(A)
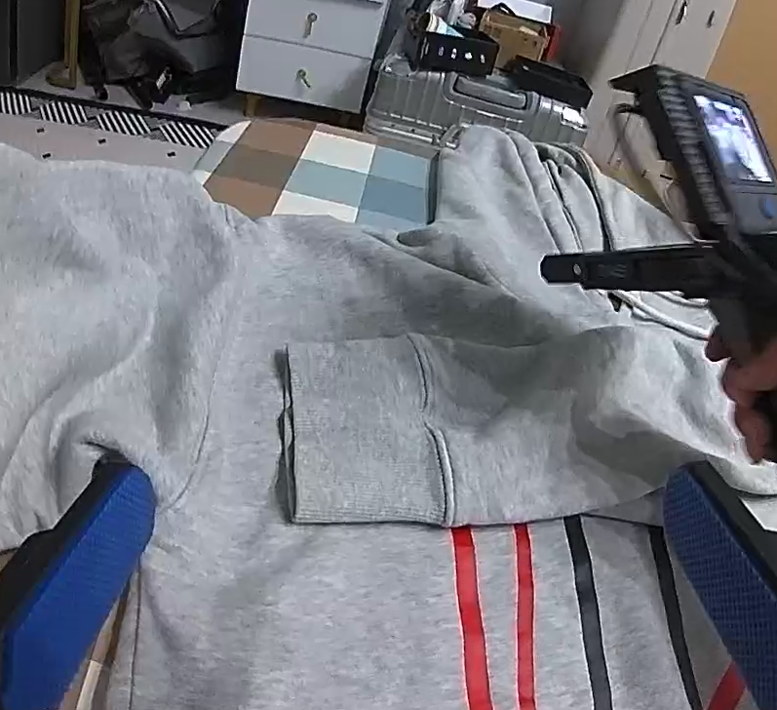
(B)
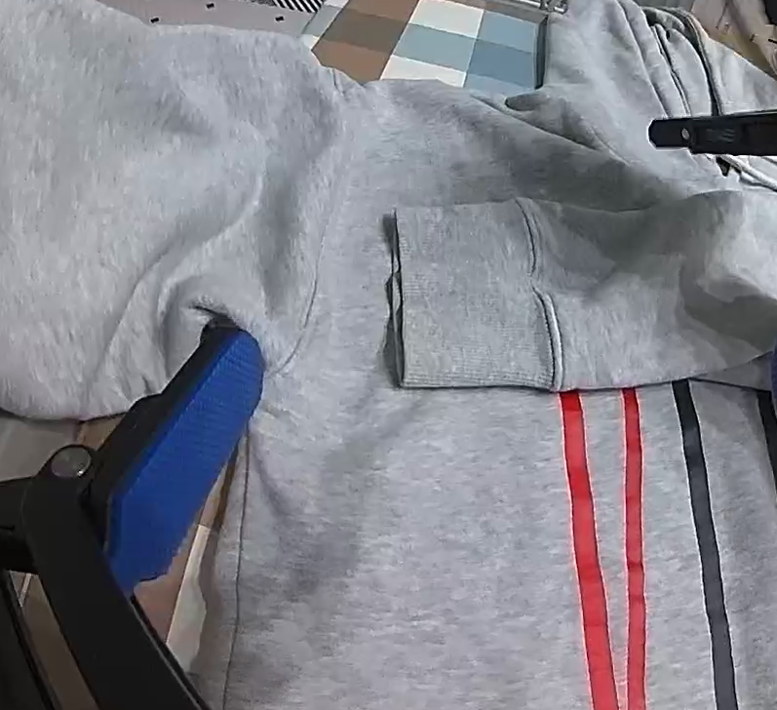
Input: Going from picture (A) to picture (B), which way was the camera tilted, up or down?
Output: Down
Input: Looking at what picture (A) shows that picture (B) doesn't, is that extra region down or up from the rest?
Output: Up
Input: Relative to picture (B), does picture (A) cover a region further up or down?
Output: Up
